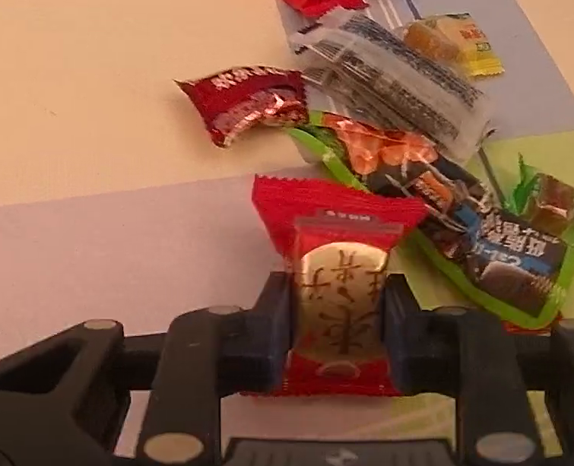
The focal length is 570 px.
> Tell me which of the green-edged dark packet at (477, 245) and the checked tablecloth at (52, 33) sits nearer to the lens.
the green-edged dark packet
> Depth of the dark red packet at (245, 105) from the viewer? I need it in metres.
0.201 m
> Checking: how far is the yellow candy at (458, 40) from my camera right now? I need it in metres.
0.247 m
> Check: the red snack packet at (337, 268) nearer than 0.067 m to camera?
no
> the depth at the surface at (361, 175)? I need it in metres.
0.191 m
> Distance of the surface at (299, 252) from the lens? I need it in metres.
0.146 m
